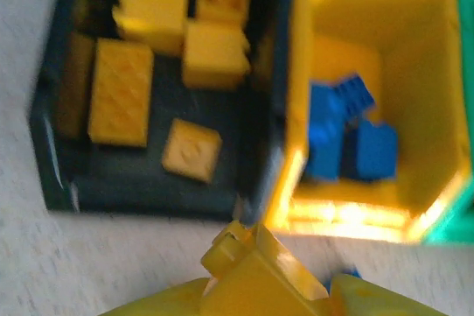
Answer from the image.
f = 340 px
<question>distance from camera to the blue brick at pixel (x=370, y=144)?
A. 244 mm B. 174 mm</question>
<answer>A. 244 mm</answer>
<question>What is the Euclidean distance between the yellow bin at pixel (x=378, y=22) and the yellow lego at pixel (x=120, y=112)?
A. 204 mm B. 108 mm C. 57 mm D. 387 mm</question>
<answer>A. 204 mm</answer>
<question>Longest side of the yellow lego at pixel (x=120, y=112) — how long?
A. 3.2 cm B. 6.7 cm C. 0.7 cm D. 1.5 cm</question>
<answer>B. 6.7 cm</answer>
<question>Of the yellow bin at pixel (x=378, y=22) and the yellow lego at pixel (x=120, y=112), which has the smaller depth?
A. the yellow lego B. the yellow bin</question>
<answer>A. the yellow lego</answer>
